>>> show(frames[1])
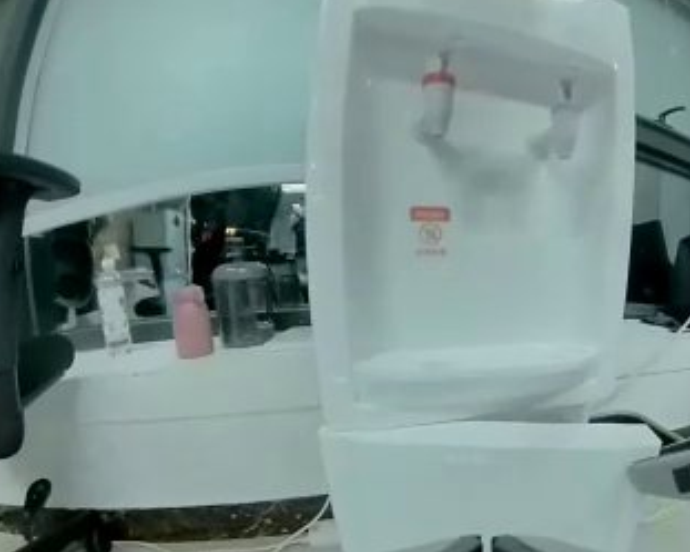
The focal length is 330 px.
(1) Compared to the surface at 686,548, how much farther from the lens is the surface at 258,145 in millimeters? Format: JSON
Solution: {"result_mm": 688}
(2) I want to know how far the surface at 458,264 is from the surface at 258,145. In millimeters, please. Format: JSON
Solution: {"result_mm": 802}
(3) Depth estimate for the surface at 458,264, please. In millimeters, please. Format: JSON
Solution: {"result_mm": 288}
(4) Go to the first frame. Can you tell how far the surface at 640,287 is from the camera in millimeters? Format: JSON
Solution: {"result_mm": 1012}
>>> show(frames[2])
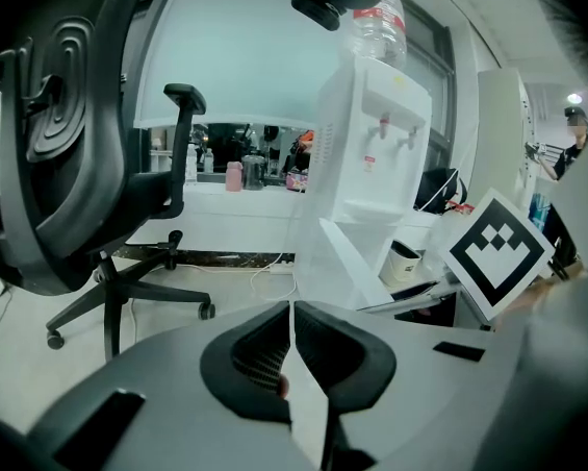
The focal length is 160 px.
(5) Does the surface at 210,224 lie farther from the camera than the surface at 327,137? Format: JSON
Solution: {"result": true}
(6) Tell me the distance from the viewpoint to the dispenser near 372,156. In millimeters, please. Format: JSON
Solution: {"result_mm": 373}
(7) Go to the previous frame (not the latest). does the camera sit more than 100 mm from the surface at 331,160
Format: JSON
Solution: {"result": true}
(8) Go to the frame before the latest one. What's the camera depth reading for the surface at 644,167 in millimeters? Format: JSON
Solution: {"result_mm": 970}
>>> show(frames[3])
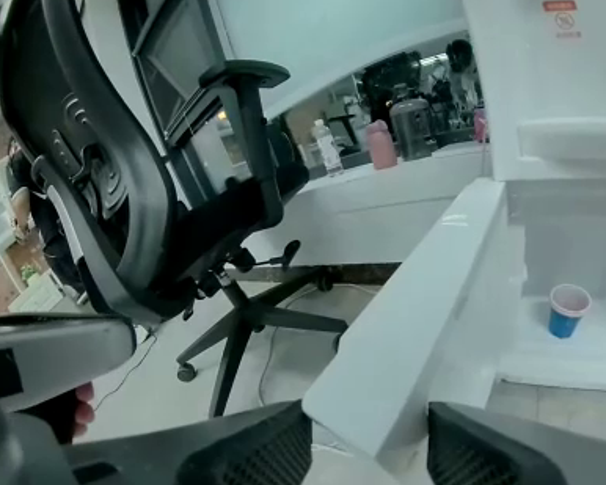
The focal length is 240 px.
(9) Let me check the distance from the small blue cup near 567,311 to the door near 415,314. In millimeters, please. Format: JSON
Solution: {"result_mm": 377}
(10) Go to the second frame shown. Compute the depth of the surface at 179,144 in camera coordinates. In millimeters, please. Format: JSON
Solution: {"result_mm": 299}
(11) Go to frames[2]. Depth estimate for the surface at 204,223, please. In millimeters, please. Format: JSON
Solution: {"result_mm": 642}
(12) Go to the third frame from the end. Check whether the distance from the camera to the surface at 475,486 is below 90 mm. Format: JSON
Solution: {"result": false}
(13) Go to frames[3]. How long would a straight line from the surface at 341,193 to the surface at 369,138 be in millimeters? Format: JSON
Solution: {"result_mm": 183}
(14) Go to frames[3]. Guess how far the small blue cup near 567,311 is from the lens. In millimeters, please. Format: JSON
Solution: {"result_mm": 210}
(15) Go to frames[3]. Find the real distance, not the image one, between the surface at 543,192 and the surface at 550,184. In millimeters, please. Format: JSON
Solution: {"result_mm": 12}
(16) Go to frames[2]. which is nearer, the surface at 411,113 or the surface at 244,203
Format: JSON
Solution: {"result": "surface at 411,113"}
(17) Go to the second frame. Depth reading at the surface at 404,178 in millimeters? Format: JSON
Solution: {"result_mm": 416}
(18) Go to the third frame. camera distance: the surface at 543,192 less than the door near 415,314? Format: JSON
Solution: {"result": false}
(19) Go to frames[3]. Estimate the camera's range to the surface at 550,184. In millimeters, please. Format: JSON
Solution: {"result_mm": 162}
